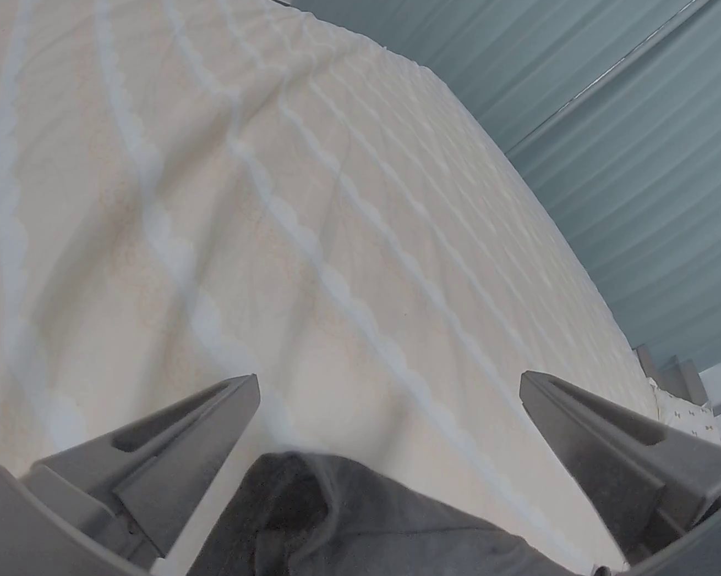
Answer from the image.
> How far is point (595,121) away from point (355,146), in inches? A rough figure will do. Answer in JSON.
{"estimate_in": 50}
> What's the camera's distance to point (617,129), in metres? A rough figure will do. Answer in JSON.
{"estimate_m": 0.79}
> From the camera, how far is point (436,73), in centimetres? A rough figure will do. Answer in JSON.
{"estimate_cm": 112}
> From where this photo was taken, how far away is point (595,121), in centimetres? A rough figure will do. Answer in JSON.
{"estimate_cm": 82}
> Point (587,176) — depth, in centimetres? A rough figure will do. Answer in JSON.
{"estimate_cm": 95}
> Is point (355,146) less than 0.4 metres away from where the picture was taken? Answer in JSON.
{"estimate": true}
